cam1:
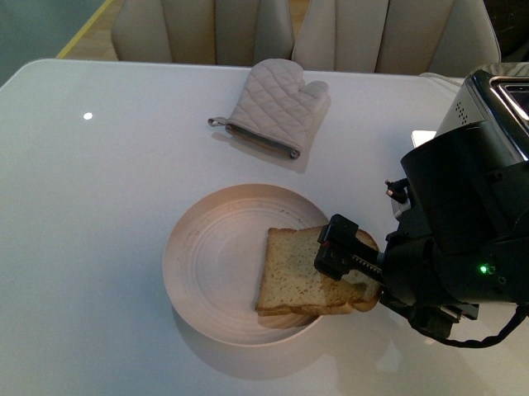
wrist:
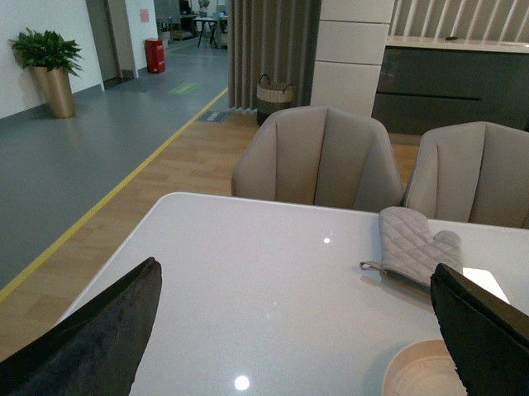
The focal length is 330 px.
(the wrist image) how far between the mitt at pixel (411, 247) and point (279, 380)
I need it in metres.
0.355 m.
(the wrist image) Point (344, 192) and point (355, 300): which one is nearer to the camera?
Point (355, 300).
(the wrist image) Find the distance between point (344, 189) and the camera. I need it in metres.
0.887 m.
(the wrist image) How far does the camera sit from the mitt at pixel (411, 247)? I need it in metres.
0.616 m.
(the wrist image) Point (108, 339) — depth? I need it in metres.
0.072 m.
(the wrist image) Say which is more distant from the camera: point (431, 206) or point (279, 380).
Point (431, 206).
